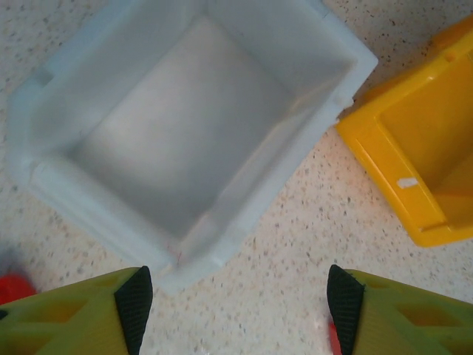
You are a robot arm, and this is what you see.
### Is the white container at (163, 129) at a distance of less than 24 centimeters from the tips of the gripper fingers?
yep

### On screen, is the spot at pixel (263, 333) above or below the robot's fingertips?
below

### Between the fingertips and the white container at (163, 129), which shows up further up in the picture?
the white container at (163, 129)

